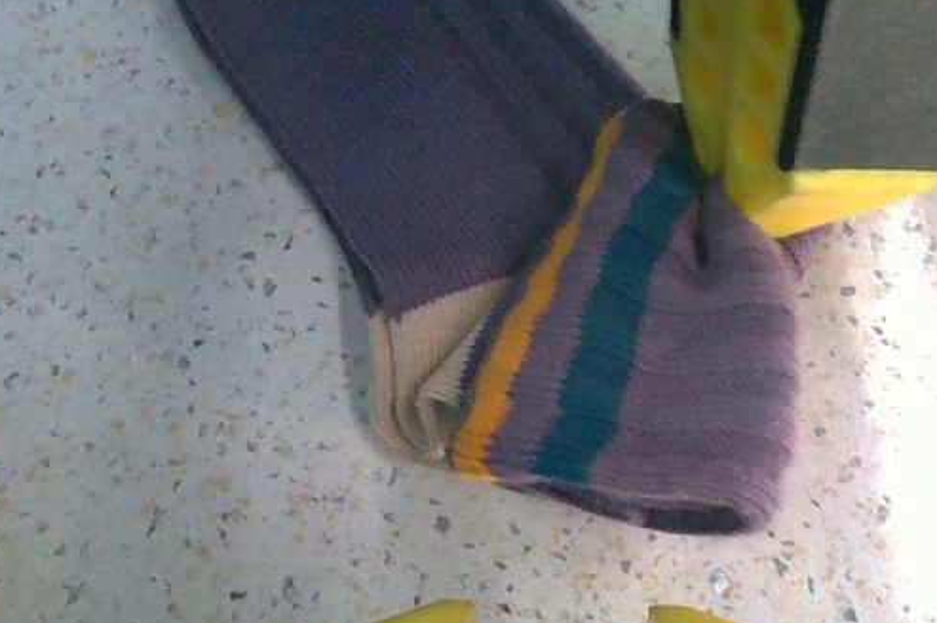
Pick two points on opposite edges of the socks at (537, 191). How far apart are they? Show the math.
Actual size ~ 8.1 cm
Edge pixels: (356, 277), (682, 123)
Apparent size = sqrt((682 - 356)**2 + (277 - 123)**2) = 361 px
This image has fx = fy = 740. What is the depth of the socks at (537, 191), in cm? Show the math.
Depth = focal length * actual size / apparent size = 740 * 8.1 / 361 = 16.6 cm
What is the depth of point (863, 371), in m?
0.170
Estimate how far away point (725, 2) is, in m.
0.124
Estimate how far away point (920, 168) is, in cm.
12.9
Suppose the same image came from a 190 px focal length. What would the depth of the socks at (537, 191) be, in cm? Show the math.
Depth = focal length * actual size / apparent size = 190 * 8.1 / 361 = 4.3 cm
